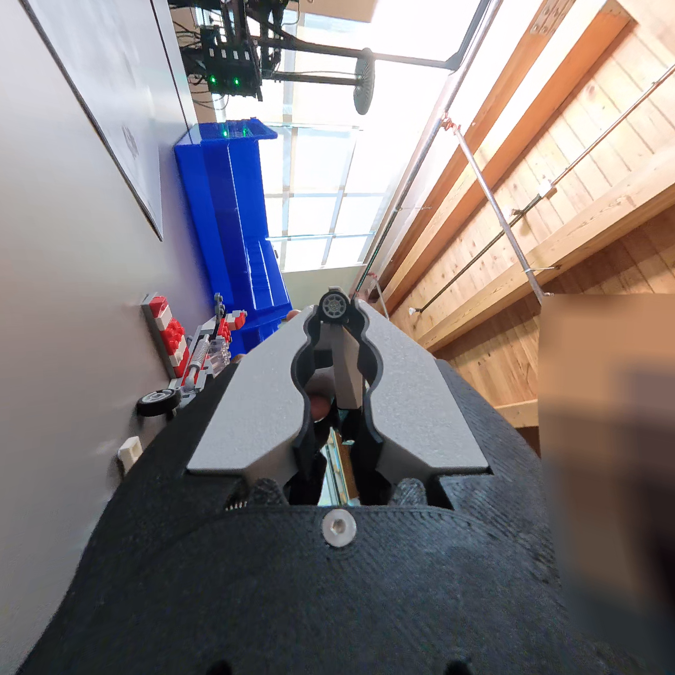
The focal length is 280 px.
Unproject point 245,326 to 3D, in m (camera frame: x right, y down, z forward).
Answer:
(-0.126, -0.016, 0.391)

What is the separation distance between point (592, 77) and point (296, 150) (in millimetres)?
2456

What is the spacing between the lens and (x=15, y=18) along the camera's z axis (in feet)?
0.273

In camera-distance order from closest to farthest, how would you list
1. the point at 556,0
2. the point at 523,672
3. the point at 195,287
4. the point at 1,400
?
the point at 523,672 → the point at 1,400 → the point at 195,287 → the point at 556,0

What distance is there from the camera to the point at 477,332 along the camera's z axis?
3.605m

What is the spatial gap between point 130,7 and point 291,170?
130.86 inches

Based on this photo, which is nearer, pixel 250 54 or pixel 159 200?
pixel 159 200

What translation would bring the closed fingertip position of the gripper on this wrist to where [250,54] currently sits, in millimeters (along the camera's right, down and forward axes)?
(-338, -1082, 945)

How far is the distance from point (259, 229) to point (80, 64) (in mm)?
506

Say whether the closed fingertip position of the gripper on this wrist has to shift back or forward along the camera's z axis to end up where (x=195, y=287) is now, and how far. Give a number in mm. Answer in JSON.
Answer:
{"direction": "forward", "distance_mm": 128}

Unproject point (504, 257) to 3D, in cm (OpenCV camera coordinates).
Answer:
(180.4, -86.5, 306.3)

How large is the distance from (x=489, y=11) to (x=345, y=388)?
3.145 metres

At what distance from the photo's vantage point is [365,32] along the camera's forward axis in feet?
6.836

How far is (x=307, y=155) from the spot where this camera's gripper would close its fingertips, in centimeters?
343.6

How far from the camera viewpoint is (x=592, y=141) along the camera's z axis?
216.6cm

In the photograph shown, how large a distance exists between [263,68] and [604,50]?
241.5cm

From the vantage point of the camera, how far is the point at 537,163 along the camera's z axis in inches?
101.50

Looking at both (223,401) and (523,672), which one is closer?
(523,672)

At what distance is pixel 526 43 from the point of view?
2268 mm

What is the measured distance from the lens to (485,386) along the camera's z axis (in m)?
3.619

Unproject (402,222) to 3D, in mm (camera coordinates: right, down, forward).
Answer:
(969, -1725, 4231)

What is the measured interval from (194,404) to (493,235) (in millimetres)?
3735

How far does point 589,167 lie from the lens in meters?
2.216

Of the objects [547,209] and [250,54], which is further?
[547,209]

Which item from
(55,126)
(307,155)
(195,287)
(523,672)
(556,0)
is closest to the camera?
(523,672)

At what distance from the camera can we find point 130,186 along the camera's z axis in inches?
5.99

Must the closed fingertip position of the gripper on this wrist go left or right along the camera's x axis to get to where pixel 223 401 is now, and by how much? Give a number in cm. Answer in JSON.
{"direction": "left", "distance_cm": 3.3}
